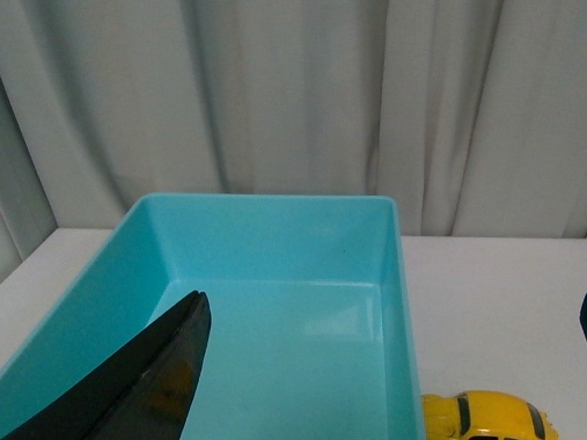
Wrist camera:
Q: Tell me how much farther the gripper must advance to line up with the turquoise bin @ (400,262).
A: The axial distance from the jaws to the turquoise bin @ (400,262) is 7.9 in.
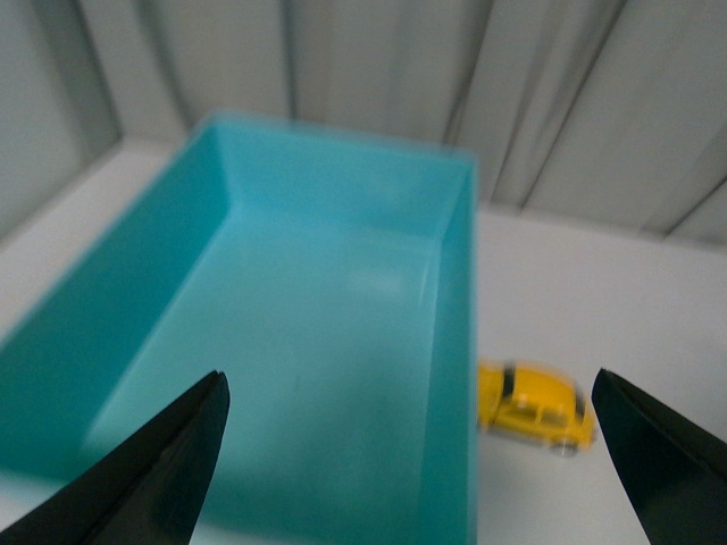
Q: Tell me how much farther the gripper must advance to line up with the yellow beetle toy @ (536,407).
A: The axial distance from the jaws to the yellow beetle toy @ (536,407) is 5.5 in.
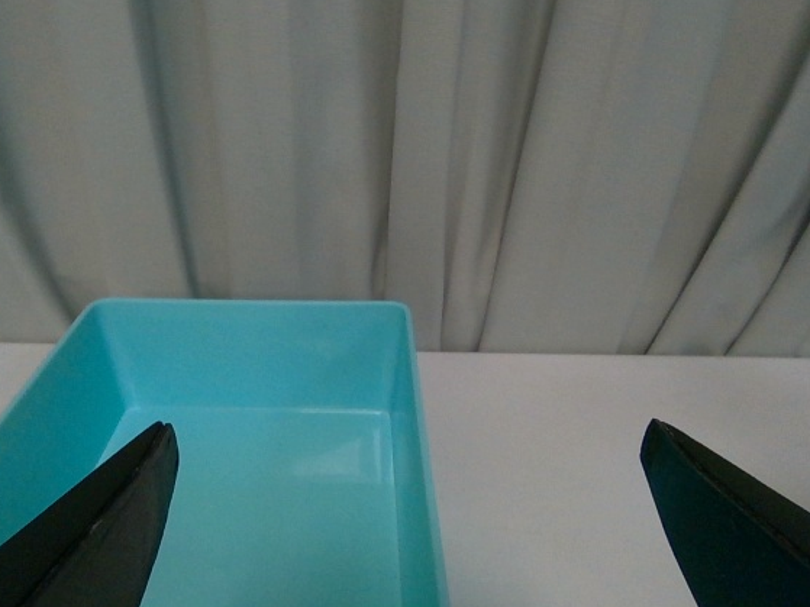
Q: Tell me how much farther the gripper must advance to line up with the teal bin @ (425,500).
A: The axial distance from the jaws to the teal bin @ (425,500) is 4.5 in.
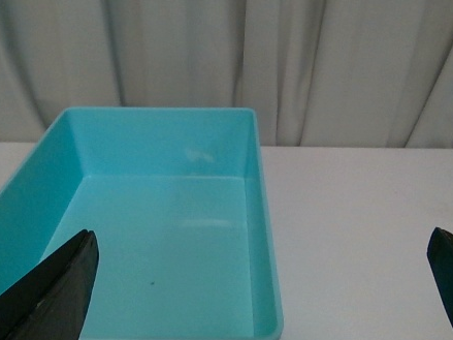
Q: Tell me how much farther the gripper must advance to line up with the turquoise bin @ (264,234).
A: The axial distance from the jaws to the turquoise bin @ (264,234) is 6.8 in.
